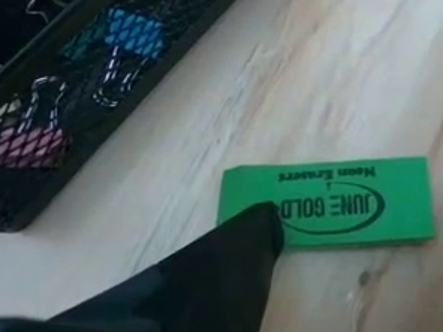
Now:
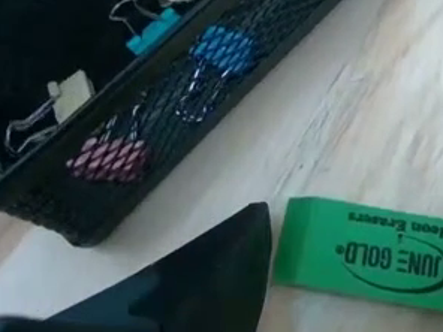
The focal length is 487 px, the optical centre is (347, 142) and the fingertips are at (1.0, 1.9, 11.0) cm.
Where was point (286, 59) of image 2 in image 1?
[201, 42]
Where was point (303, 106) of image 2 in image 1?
[218, 86]
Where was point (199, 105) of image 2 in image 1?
[116, 91]
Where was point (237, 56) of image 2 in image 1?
[149, 42]
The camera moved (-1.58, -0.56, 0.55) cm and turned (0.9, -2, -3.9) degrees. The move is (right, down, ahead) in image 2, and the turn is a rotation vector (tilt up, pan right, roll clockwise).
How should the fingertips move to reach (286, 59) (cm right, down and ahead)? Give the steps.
Match in image 1: (201, 42)
Lens distortion: small
Without the rotation = (201, 42) rotated by (-0.9, 2, 3.9) degrees = (227, 42)
Disparity in x = 227 - 286 = -59 px
Pixels from centre = 227 - 347 = -120 px
Depth = (focal length × move right - pixels from centre × move ahead) / disparity = (487 × (-1.58) - (-120) × 0.55) / (-59) = (-769.46 - (-66)) / (-59) = -703.46 / (-59) = 11.9 cm
Right of the camera = (x - centre x) × depth / focal length = (286 - 347) × 11.9 / 487 = -1.5 cm
Down from the camera = (y - centre y) × depth / focal length = (59 - 142) × 11.9 / 487 = -2.0 cm
From the fingertips = (right, down, depth) - fingertips = (-1.5, -2.0, 11.9) - (1.0, 1.9, 11.0) = (-2.5, -3.9, 0.9) cm
Between the fingers? no
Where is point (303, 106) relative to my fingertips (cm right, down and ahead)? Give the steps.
Match in image 1: (218, 86)
Lens distortion: small
Without the rotation = (218, 86) rotated by (-0.9, 2, 3.9) degrees = (240, 86)
Disparity in x = 240 - 303 = -63 px
Pixels from centre = 240 - 347 = -107 px
Depth = (focal length × move right - pixels from centre × move ahead) / disparity = (487 × (-1.58) - (-107) × 0.55) / (-63) = (-769.46 - (-58.85)) / (-63) = -710.61 / (-63) = 11.3 cm
Right of the camera = (x - centre x) × depth / focal length = (303 - 347) × 11.3 / 487 = -1.0 cm
Down from the camera = (y - centre y) × depth / focal length = (106 - 142) × 11.3 / 487 = -0.8 cm
From the fingertips = (right, down, depth) - fingertips = (-1.0, -0.8, 11.3) - (1.0, 1.9, 11.0) = (-2.0, -2.7, 0.3) cm
Between the fingers? no
